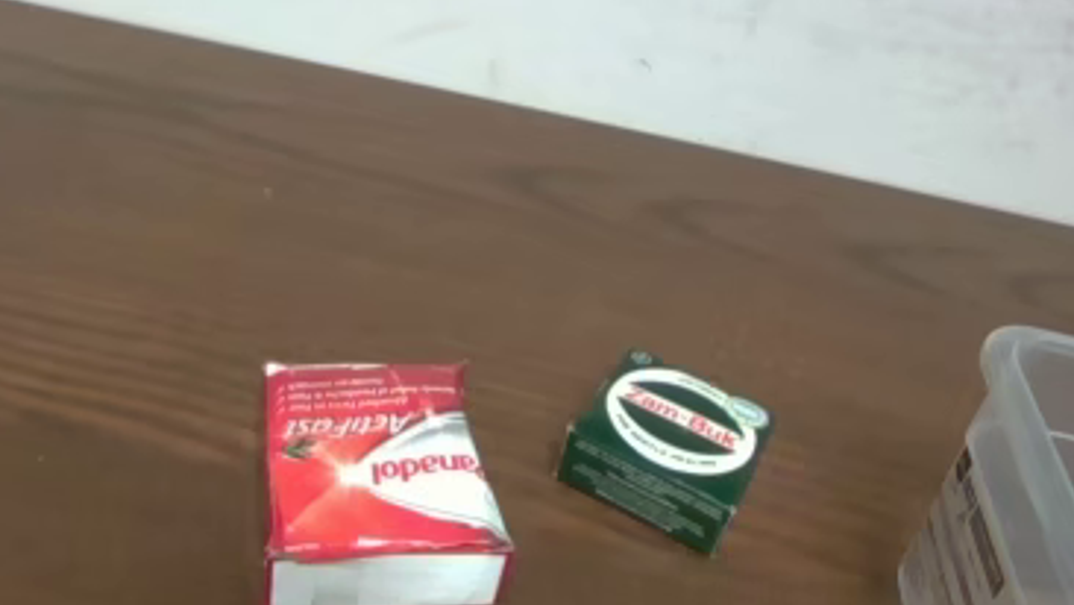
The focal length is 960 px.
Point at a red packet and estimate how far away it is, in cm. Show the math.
Pixel: (388, 541)
Edges: (272, 492), (489, 488)
Apparent span = √((489 − 272)² + (492 − 488)²) = 217 px
Actual span ≈ 6.3 cm
Depth = focal length × actual span / apparent span = 960 × 6.3 / 217 = 27.9 cm
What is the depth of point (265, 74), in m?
0.571
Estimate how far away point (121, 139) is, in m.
0.481
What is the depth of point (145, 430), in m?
0.328
